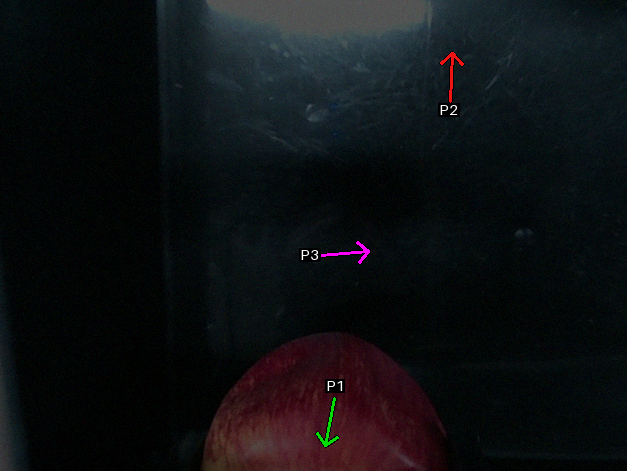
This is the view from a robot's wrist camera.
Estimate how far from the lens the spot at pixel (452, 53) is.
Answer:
Approximately 0.204m.
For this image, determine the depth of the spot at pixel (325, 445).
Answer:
Approximately 0.128m.
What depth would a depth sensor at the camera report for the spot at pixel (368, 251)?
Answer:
Approximately 0.226m.
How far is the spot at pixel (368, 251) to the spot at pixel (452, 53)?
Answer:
Approximately 0.085m.
